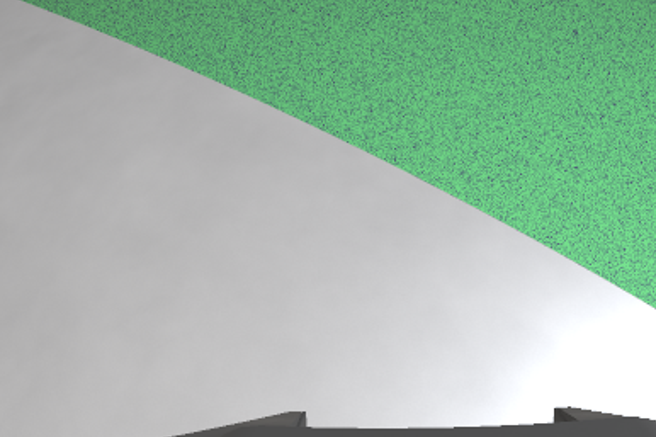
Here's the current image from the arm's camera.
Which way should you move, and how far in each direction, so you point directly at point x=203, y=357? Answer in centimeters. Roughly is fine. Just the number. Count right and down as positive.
(-9, 0)
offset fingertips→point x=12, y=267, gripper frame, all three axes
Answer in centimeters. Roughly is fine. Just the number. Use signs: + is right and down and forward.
(-21, -3, 7)
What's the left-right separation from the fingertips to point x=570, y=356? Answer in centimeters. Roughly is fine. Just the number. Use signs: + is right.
6
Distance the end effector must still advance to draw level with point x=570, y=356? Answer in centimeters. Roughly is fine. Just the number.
6
